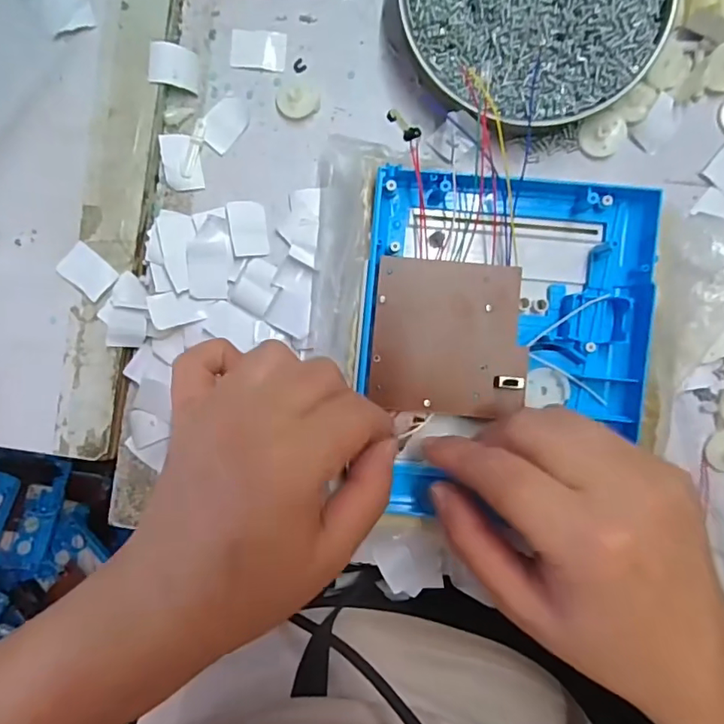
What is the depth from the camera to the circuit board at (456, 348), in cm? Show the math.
Edge pixels: (450, 261), (450, 416)
True span across the line of sight ~ 7.4 cm
Span in pixels = 416 - 261 = 155 px
Focal length ~ 530 px
Depth = focal length * true span / span in pixels = 530 * 7.4 / 155 = 25.3 cm
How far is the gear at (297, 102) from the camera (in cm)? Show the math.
Edge pixels: (275, 100), (320, 100)
True span across the line of sight ~ 2.4 cm
Span in pixels = 320 - 275 = 45 px
Depth = focal length * true span / span in pixels = 530 * 2.4 / 45 = 28.3 cm
